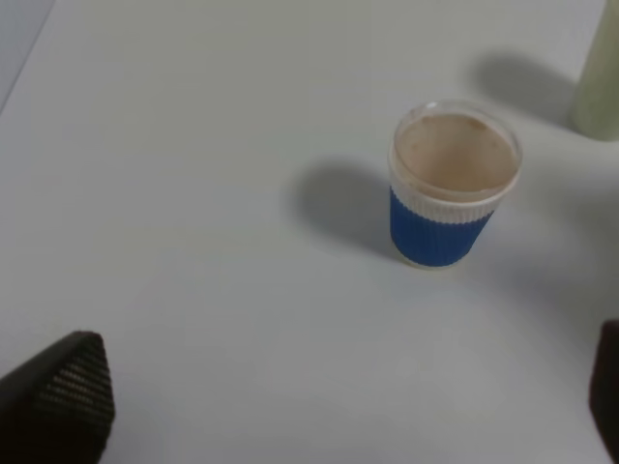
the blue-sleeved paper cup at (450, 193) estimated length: 10.6 centimetres
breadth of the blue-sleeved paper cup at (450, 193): 6.9 centimetres
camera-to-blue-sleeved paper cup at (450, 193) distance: 32.7 centimetres
